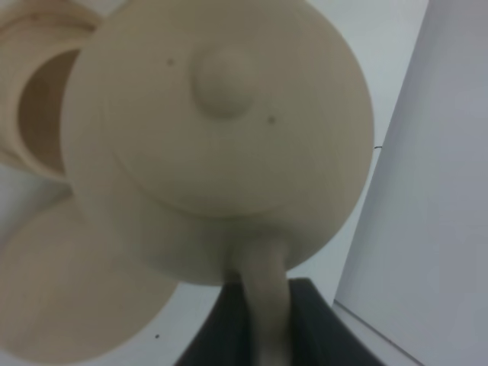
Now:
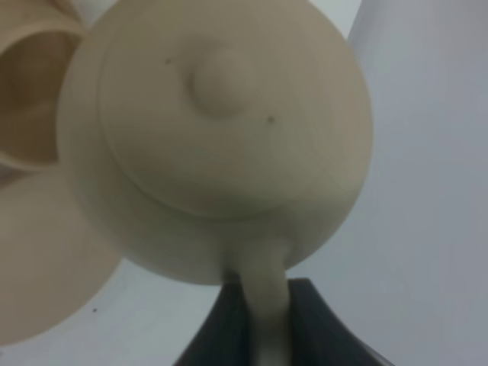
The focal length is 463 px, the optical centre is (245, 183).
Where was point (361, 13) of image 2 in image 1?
[420, 29]
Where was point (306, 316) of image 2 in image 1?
on the gripper
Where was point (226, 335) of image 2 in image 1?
on the gripper
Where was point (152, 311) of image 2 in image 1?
hidden
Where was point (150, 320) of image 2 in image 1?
hidden
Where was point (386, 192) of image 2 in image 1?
[465, 215]
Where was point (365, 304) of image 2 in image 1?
[452, 341]
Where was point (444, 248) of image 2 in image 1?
out of view
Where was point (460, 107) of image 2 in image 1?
out of view
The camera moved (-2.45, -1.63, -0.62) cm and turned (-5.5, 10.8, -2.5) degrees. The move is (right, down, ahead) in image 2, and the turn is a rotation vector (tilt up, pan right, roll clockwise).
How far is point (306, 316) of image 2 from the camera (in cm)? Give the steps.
Same point in image 1: it moves with the camera, so can't triangulate
Estimated depth ≈ 9.6 cm
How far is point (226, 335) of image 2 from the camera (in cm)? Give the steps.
Same point in image 1: it moves with the camera, so can't triangulate
Estimated depth ≈ 8.9 cm
